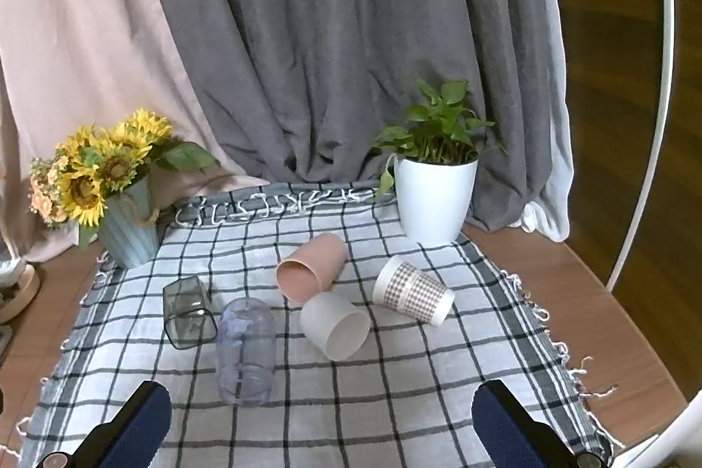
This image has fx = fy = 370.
In a depth map where nearer surfaces are rendered brighter, which of the white cup near (337, 327) or the pale blue ribbed vase would appear darker? -> the pale blue ribbed vase
If only the left half of the picture were blacked out, would the pale blue ribbed vase be mostly blacked out too? -> yes
If the arm picks up objects in order from the right of the image to the left, which does it grab first, the pale blue ribbed vase or the white cup near (337, 327)? -> the white cup
Reading the photo as a north-up map, which of the pale blue ribbed vase or the white cup near (337, 327) would you reach first when walking in from its southern edge? -> the white cup
Towing the pale blue ribbed vase and the white cup near (337, 327) away from the lens together, is the pale blue ribbed vase the trailing one? -> no
